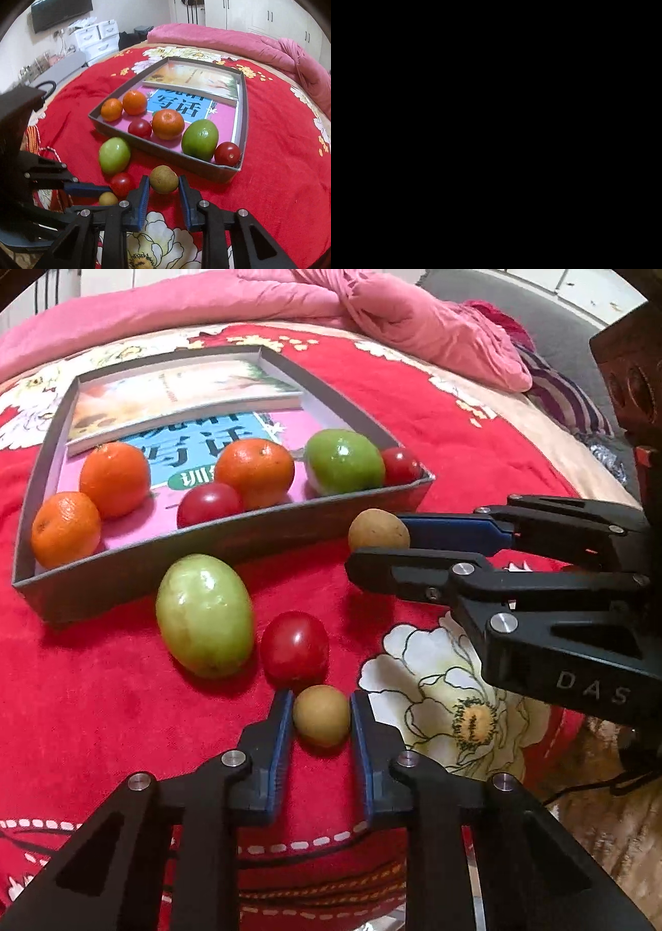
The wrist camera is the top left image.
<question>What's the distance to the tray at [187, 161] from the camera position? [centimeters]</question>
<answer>around 12.7 cm</answer>
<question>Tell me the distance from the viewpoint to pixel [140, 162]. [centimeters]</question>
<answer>around 16.1 cm</answer>
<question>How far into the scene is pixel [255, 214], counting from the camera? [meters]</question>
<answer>around 0.096 m</answer>
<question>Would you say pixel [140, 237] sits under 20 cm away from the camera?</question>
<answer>yes</answer>
